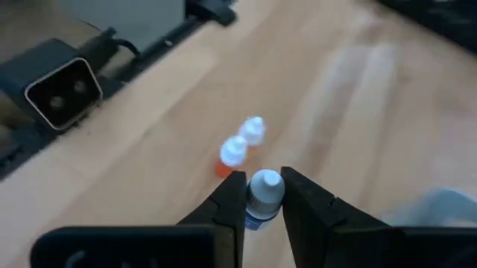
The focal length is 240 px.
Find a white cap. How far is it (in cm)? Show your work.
Position in the image: (252, 129)
Edge pixels: (245, 122), (262, 139)
Apparent span = √((262 − 245)² + (139 − 122)²) = 24 px
True span ≈ 1.7 cm
Distance from the camera = focal length × true span / apparent span = 240 × 1.7 / 24 = 17.0 cm
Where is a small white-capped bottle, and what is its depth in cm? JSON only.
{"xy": [265, 186], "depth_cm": 9.2}
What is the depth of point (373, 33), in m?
0.346
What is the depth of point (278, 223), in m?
0.183
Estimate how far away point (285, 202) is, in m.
0.093
